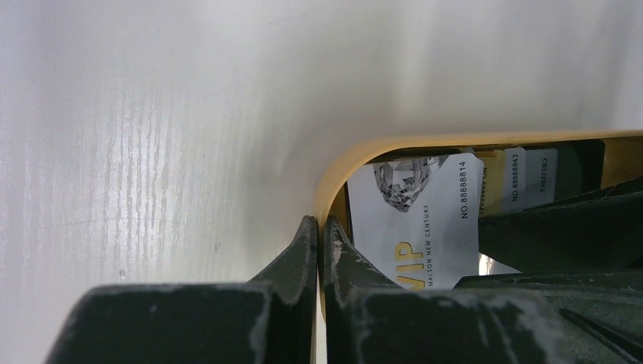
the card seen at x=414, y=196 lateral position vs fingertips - 3.8 centimetres to the right.
